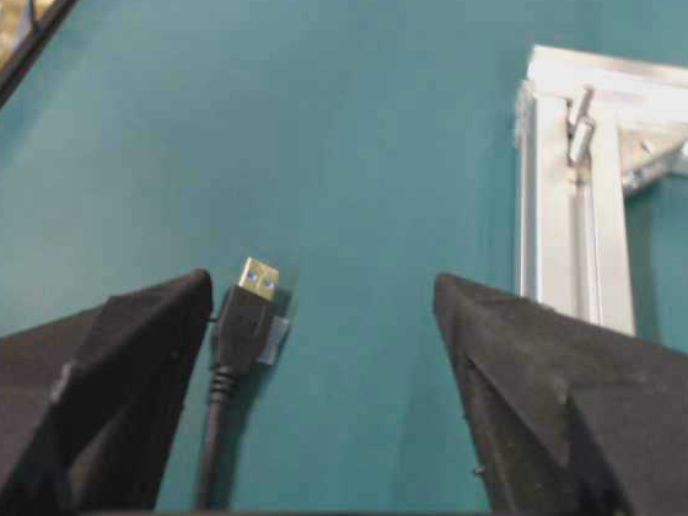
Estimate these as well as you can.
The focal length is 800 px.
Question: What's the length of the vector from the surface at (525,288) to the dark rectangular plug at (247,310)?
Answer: 9 centimetres or so.

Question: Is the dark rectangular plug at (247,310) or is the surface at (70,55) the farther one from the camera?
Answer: The surface at (70,55), it's more distant.

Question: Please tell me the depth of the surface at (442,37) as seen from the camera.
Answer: About 34 centimetres from the camera.

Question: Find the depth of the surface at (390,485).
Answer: It's 22 centimetres away.

